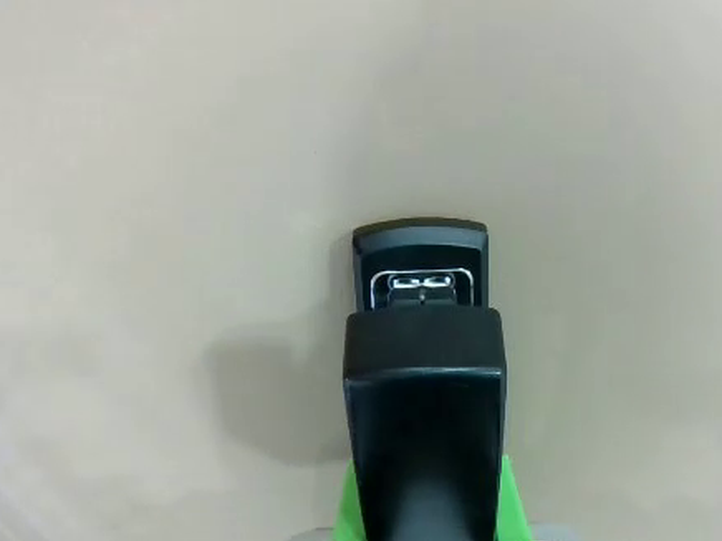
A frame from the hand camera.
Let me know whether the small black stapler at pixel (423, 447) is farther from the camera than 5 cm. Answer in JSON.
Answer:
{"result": true}
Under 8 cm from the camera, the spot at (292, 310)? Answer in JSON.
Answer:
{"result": false}
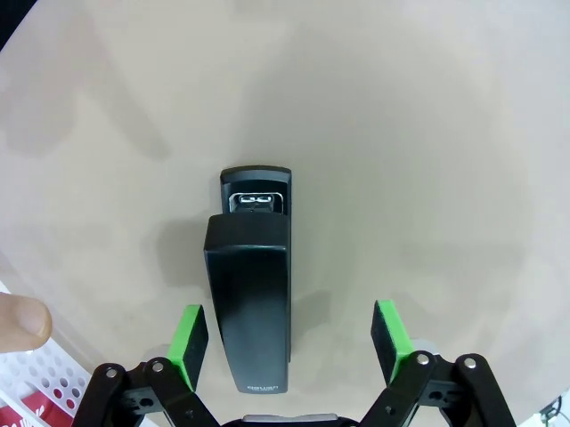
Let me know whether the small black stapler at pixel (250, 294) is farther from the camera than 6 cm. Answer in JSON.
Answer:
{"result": true}
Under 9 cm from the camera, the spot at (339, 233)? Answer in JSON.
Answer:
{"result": false}
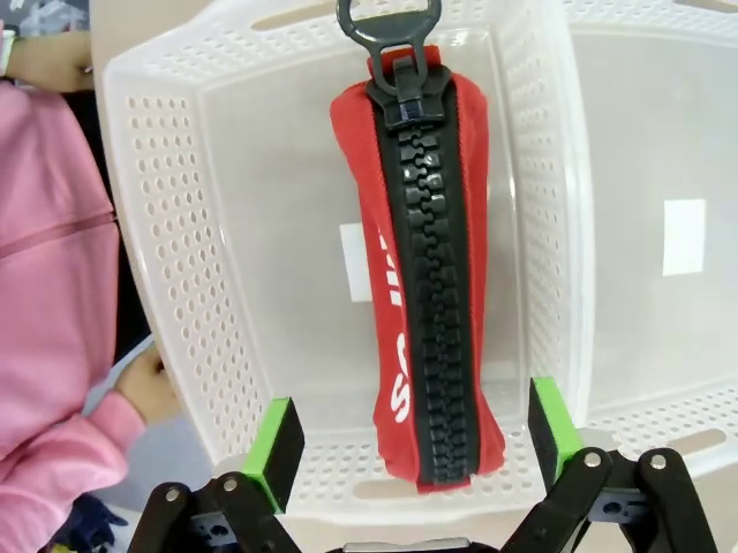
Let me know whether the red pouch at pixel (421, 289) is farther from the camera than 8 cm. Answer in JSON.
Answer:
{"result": true}
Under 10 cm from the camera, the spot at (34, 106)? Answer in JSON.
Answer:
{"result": false}
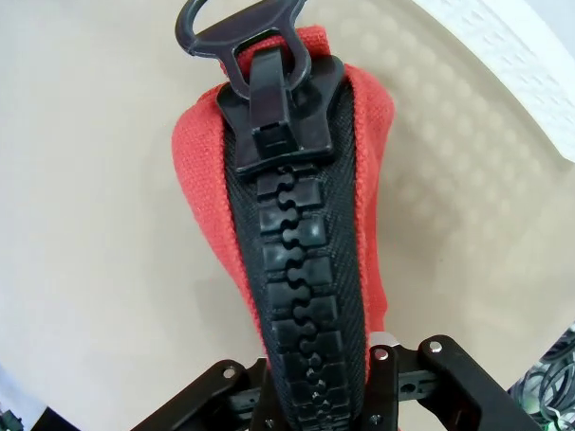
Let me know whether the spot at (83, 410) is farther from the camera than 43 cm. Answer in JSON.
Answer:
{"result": false}
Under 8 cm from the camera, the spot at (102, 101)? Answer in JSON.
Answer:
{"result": false}
